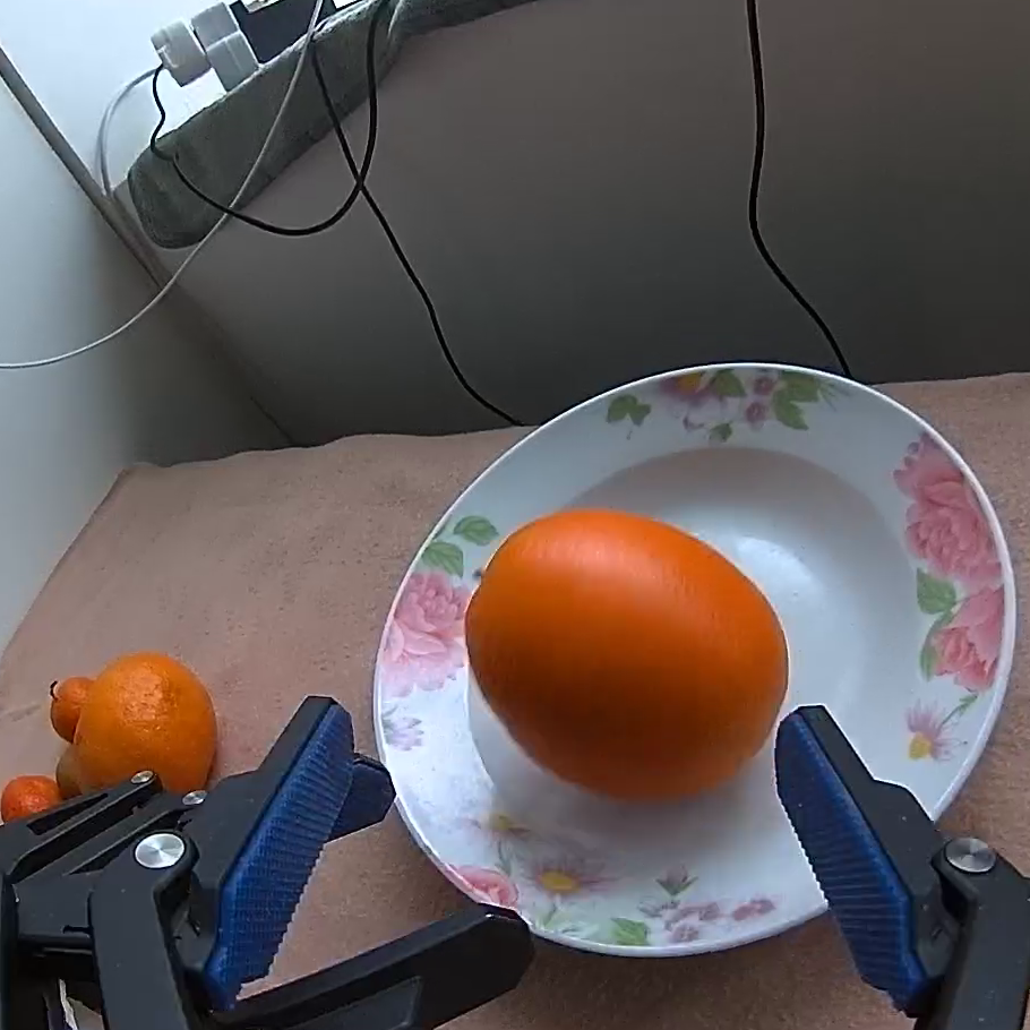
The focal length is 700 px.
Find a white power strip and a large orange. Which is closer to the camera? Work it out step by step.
White power strip: at (204, 48), depth ~ 34.9 cm
Large orange: at (628, 652), depth ~ 13.2 cm
Comparison: 13.2 < 34.9
Answer: large orange
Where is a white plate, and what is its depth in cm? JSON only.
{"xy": [951, 541], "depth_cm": 15.7}
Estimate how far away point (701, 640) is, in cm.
13.4
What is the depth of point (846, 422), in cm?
19.3
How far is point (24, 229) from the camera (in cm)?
38.7
